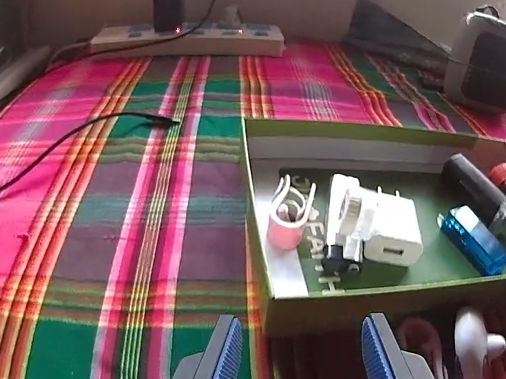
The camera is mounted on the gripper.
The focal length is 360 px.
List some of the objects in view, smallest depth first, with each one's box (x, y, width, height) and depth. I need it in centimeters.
1. white power adapter: [363, 190, 60, 77], 19.5 cm
2. white power strip: [91, 24, 194, 34], 39.6 cm

